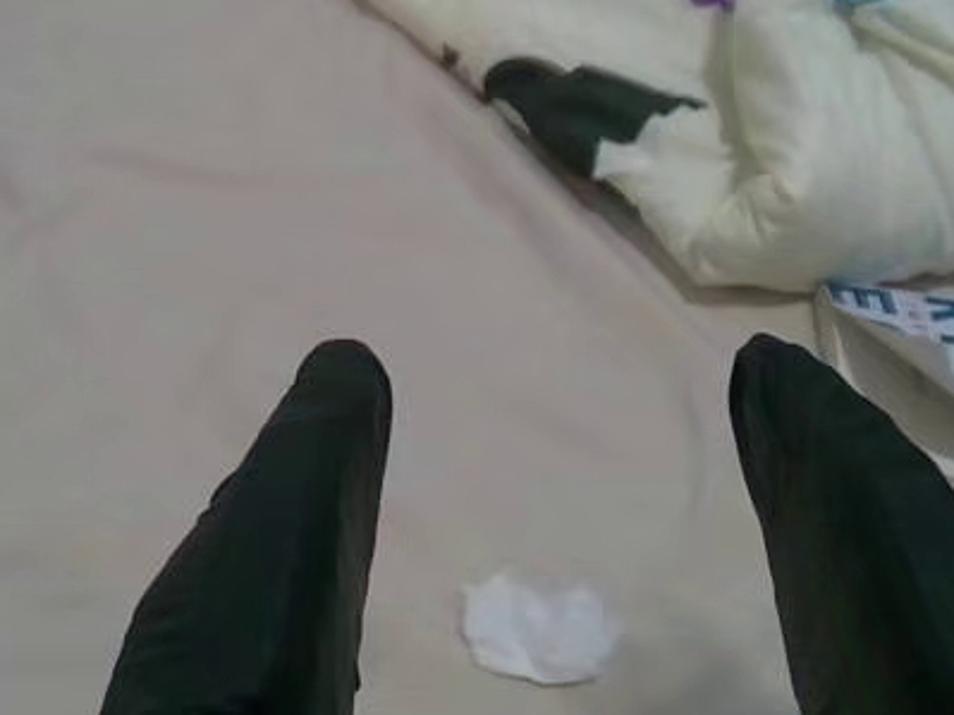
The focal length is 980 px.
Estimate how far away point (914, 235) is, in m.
0.593
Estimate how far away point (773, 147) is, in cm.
57.9
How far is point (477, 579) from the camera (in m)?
0.472
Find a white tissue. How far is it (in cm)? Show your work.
Position in the image: (536, 625)
Opposite edges: (462, 619), (618, 643)
Apparent size = √((618 - 462)² + (643 - 619)²) = 158 px
Physical size ≈ 7.4 cm
Distance = focal length × physical size / apparent size = 980 × 7.4 / 158 = 45.9 cm
